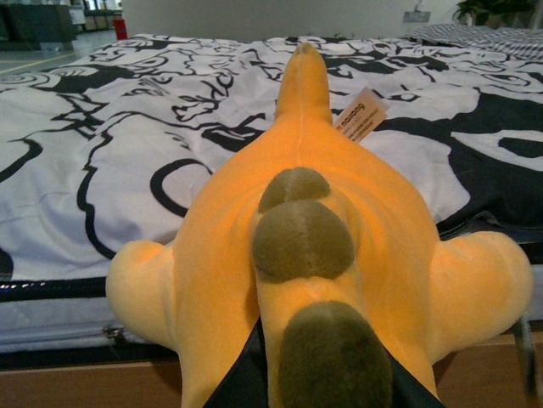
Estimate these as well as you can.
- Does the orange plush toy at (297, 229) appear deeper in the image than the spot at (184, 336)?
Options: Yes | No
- No
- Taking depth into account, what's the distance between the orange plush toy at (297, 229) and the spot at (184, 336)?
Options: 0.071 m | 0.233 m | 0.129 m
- 0.071 m
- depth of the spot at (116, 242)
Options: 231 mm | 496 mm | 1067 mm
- 231 mm
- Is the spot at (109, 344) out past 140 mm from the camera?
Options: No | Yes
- Yes
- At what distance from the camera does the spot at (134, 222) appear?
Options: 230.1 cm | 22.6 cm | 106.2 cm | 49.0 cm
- 22.6 cm
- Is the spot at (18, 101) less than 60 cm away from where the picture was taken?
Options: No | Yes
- Yes
